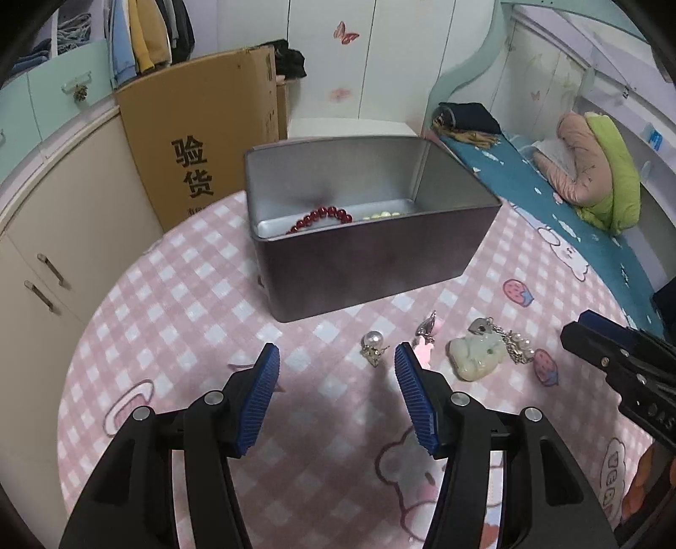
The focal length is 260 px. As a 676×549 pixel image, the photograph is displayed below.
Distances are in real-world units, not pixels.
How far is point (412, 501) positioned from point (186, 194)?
940 millimetres

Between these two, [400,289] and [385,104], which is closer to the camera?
[400,289]

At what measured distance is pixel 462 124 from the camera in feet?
3.323

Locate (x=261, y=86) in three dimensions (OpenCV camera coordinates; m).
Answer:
(-0.214, -0.541, 0.544)

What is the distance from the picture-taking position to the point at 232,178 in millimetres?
724

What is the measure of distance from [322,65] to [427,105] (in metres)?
0.624

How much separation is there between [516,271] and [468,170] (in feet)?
0.339

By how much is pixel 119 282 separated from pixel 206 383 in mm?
128

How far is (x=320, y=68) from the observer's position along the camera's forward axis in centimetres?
99.0

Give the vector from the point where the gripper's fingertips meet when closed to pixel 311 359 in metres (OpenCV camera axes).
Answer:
(-0.016, 0.008, 0.012)

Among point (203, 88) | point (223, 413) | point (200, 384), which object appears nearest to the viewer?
point (223, 413)

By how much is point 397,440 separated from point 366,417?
0.070 feet

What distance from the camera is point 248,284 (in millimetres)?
169

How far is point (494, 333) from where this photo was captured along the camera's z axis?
0.499 feet

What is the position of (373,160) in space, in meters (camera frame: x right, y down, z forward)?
(0.027, -0.097, 0.188)

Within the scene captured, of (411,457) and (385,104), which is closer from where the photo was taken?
(411,457)

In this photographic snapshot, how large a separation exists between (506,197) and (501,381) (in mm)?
945

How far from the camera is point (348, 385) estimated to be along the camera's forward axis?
13.5 centimetres

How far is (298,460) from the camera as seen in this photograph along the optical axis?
0.108m

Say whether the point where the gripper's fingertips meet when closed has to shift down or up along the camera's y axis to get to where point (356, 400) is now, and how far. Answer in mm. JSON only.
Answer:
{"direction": "down", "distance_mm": 28}

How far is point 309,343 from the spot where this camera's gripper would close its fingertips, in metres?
0.025

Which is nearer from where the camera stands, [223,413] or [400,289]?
[223,413]

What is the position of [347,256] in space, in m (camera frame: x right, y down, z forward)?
(0.004, -0.013, 0.123)

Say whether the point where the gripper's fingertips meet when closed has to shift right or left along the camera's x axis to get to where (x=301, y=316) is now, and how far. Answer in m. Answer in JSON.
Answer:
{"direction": "left", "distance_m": 0.023}

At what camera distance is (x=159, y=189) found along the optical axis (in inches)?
27.43

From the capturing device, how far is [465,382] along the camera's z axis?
0.137 meters

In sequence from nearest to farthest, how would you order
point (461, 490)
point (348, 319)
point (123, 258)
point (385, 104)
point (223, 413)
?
point (461, 490), point (223, 413), point (348, 319), point (123, 258), point (385, 104)
